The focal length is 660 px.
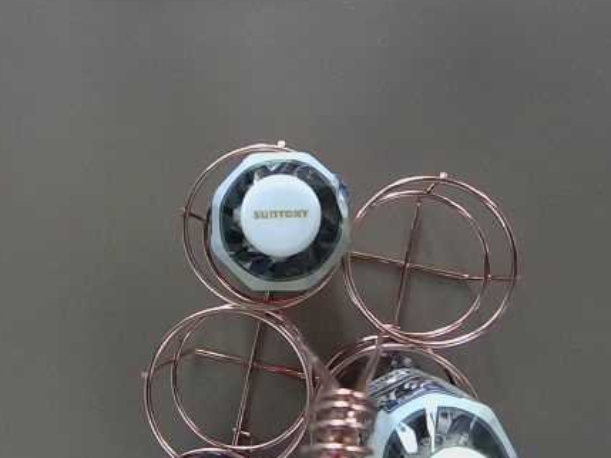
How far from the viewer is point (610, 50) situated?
1.517 feet

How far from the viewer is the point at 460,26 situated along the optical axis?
18.41 inches

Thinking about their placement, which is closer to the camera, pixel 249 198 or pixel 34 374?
pixel 249 198

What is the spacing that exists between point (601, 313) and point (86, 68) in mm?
396

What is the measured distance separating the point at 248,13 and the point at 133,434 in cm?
30.9

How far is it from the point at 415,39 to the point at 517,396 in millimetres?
252

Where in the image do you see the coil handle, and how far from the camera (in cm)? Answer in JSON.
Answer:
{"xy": [331, 450], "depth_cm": 28.7}

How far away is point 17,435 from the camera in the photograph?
458 millimetres

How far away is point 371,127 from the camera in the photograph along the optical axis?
0.465 m

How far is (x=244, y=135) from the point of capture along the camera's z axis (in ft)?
1.535

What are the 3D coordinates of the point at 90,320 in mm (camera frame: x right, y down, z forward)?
(-152, 65, 462)

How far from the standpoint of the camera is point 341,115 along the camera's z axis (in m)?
0.466

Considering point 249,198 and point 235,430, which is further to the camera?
point 235,430

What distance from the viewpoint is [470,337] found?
0.443 meters

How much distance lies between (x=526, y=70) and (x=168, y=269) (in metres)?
0.284

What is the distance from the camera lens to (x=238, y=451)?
1.452ft

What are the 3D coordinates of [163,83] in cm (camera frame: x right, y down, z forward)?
(-10.4, -10.6, 47.3)
